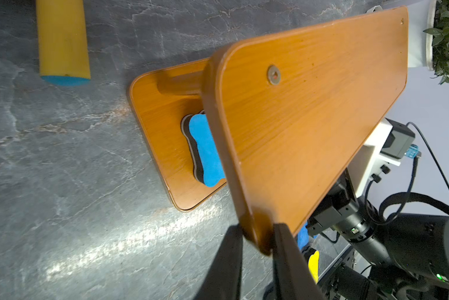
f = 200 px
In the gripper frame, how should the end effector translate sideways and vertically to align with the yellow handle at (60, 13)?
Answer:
Left 0.122 m; up 0.089 m
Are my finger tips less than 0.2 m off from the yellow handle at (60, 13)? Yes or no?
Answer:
Yes
